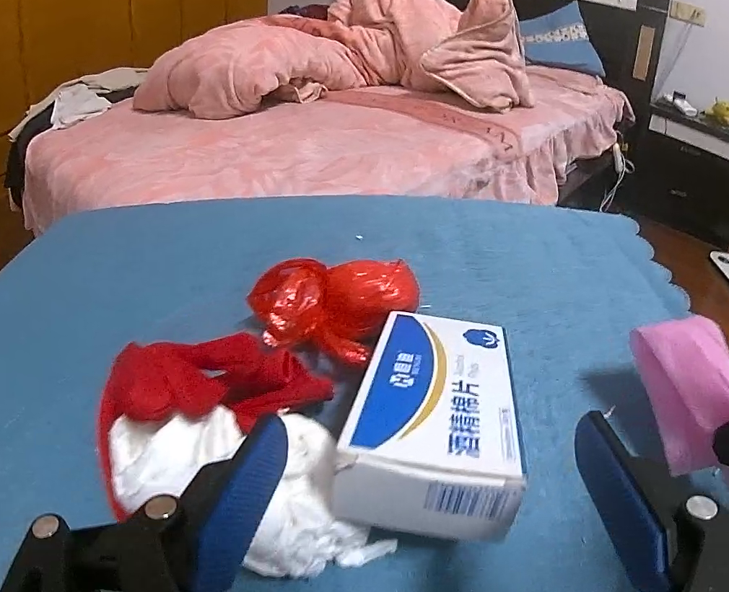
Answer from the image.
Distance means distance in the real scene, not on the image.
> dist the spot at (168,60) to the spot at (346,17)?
about 56.6 cm
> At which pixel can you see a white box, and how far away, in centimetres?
(443,418), 13.4 cm
